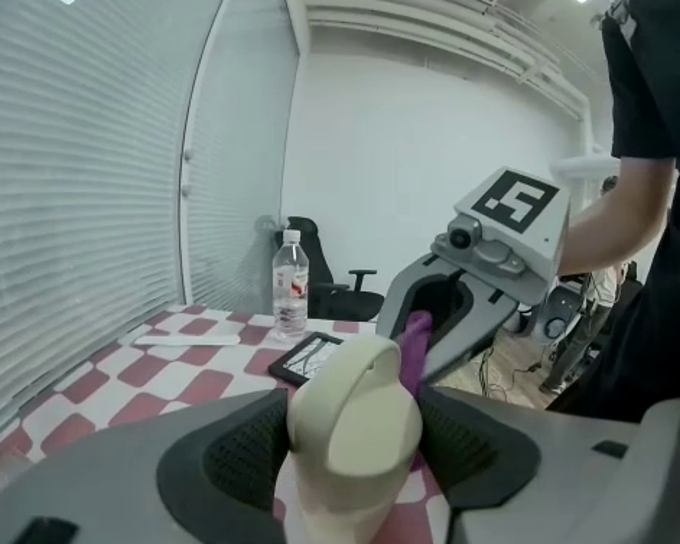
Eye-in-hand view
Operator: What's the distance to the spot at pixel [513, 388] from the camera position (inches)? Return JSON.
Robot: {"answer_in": 49.8}
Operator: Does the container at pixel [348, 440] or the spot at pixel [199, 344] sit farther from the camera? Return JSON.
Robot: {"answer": "spot at pixel [199, 344]"}
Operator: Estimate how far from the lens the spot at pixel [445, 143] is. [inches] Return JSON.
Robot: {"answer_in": 65.5}
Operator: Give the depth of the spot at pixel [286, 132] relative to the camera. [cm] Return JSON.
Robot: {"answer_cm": 151.3}
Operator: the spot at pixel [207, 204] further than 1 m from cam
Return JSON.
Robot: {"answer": false}
